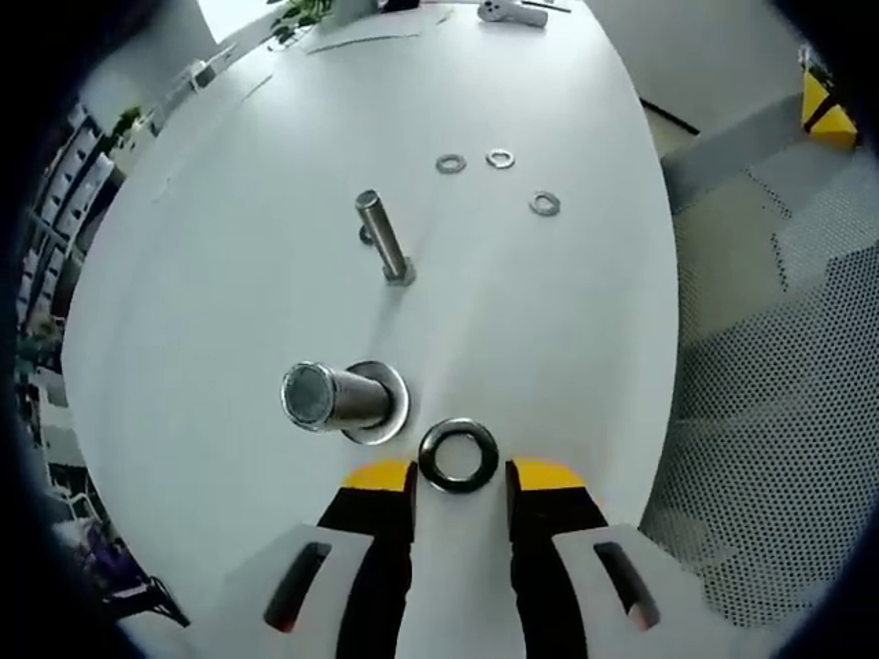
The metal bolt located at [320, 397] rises 0.067 m from the work surface.
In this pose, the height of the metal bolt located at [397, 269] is 0.061 m.
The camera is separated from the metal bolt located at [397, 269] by 0.136 m.
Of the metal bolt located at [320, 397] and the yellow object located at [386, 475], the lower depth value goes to the metal bolt.
